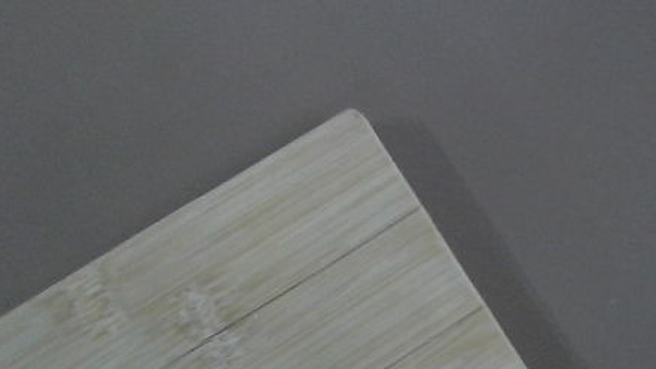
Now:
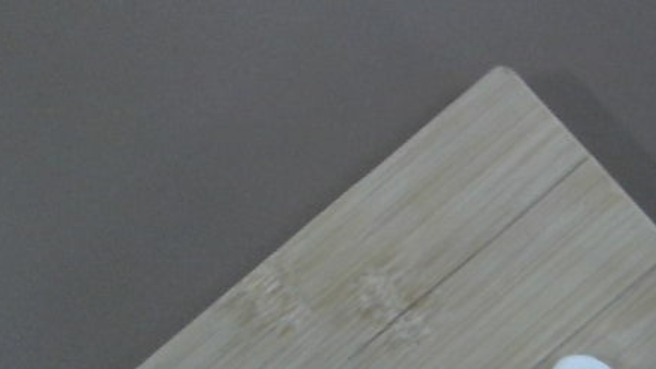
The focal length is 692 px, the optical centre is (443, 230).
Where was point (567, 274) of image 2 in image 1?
[381, 316]
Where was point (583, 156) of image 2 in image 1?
[415, 207]
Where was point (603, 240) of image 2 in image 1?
[419, 288]
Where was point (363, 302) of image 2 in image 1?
[182, 317]
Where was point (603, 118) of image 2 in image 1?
[446, 172]
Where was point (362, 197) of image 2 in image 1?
[197, 215]
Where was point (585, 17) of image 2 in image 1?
[445, 74]
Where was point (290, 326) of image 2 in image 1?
[106, 331]
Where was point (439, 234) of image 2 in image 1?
[266, 261]
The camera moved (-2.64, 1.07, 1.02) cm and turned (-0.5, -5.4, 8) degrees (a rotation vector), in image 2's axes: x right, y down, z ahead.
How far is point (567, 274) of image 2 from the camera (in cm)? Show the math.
Same point in image 1: (381, 316)
Lens distortion: small
Without the rotation = (381, 316) rotated by (0.5, 5.4, -8) degrees = (458, 313)
Disparity in x = 458 − 567 = -109 px
Pixels from centre = 458 − 443 = 15 px
Depth = (focal length × move right − pixels from centre × move ahead) ÷ disparity = (692 × (-2.64) − 15 × 1.02) ÷ (-109) = (-1826.88 − 15.3) ÷ (-109) = -1842.18 ÷ (-109) = 16.9 cm
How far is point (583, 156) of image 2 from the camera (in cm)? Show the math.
Same point in image 1: (415, 207)
Lens distortion: small
Without the rotation = (415, 207) rotated by (0.5, 5.4, -8) degrees = (477, 201)
Disparity in x = 477 − 583 = -106 px
Pixels from centre = 477 − 443 = 34 px
Depth = (focal length × move right − pixels from centre × move ahead) ÷ disparity = (692 × (-2.64) − 34 × 1.02) ÷ (-106) = (-1826.88 − 34.68) ÷ (-106) = -1861.56 ÷ (-106) = 17.6 cm
